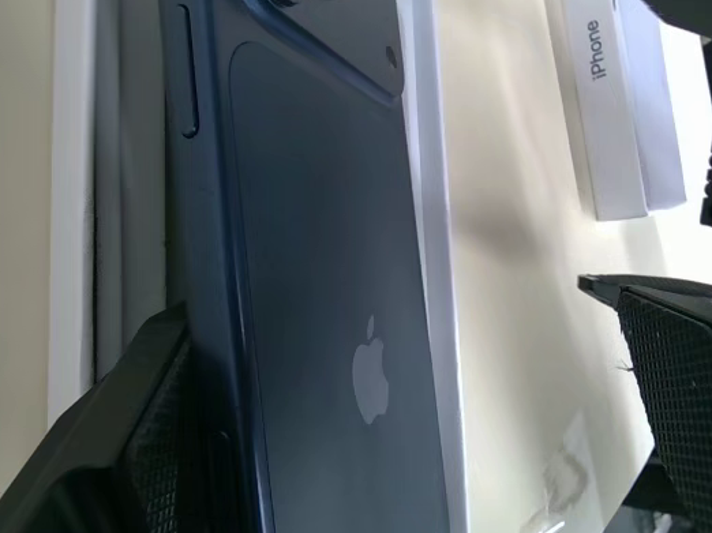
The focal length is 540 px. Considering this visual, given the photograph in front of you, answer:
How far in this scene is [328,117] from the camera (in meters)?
0.103

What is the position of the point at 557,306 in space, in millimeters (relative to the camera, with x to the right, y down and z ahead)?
(90, 18, 235)

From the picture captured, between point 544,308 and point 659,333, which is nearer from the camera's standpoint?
point 659,333

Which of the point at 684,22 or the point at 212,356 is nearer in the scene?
the point at 212,356

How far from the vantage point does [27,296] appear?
86mm

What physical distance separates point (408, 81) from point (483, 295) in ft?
0.255

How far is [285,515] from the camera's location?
0.078 metres

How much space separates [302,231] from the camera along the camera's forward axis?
90mm

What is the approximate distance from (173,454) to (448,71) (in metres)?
0.151

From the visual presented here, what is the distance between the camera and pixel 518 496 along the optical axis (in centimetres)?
20.0

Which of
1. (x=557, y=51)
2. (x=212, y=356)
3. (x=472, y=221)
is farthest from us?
(x=557, y=51)

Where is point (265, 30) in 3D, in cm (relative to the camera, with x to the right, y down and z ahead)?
(-1.5, -3.9, 8.8)

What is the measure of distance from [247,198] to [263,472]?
3.9 cm

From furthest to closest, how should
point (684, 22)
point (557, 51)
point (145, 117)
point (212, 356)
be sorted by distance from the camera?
point (557, 51) → point (684, 22) → point (145, 117) → point (212, 356)

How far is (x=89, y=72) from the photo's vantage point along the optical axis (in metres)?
0.091

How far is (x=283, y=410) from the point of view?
80 millimetres

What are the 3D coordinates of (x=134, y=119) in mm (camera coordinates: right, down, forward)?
(-39, -26, 96)

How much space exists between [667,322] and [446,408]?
90mm

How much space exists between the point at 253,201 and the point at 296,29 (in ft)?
0.120

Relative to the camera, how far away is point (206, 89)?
0.253ft

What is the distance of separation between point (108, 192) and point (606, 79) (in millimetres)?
251

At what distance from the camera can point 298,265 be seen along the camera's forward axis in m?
0.087

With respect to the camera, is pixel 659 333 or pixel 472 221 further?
pixel 472 221
